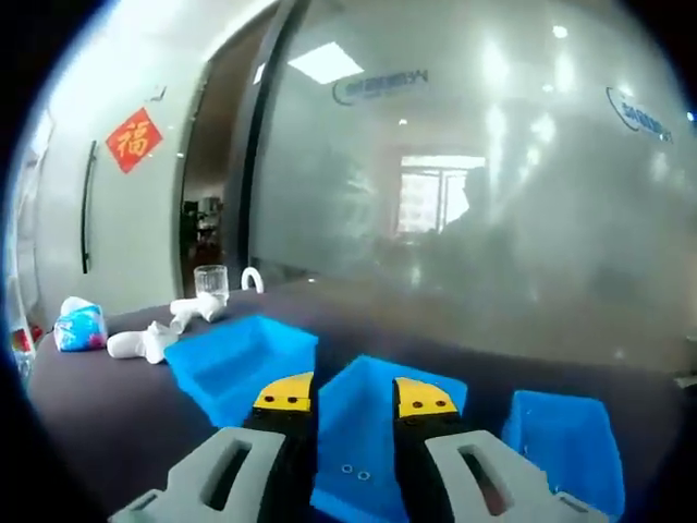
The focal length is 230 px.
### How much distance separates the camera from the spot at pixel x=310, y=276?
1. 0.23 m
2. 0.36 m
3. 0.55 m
3. 0.55 m

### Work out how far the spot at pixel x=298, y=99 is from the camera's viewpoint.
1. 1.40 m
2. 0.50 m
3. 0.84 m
2. 0.50 m

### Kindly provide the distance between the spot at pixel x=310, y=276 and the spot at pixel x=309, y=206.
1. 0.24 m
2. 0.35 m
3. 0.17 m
3. 0.17 m

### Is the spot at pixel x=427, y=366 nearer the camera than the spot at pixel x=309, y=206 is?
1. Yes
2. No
1. Yes

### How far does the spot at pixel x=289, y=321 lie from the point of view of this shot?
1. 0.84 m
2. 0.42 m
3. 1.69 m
2. 0.42 m

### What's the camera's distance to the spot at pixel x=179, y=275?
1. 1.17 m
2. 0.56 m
1. 1.17 m

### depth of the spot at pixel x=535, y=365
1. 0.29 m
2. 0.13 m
1. 0.29 m

